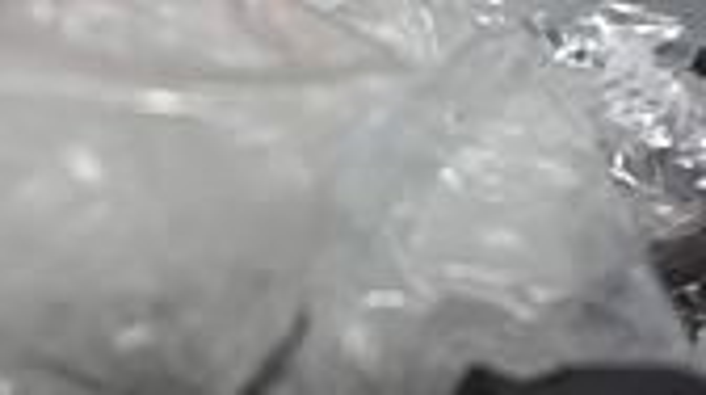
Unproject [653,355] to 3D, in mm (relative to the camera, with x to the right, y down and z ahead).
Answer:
(109, 57, 138)

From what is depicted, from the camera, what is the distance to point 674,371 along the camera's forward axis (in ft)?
0.206

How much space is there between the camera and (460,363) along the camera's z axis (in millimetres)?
112

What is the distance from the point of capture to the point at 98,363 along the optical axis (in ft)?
0.331

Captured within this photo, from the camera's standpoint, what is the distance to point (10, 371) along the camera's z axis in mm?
102

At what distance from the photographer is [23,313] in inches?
4.36

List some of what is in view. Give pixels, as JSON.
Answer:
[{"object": "trash bag", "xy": [506, 199]}]

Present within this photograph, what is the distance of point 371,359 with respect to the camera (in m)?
0.113

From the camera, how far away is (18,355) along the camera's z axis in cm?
10.4

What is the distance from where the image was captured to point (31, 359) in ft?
0.340
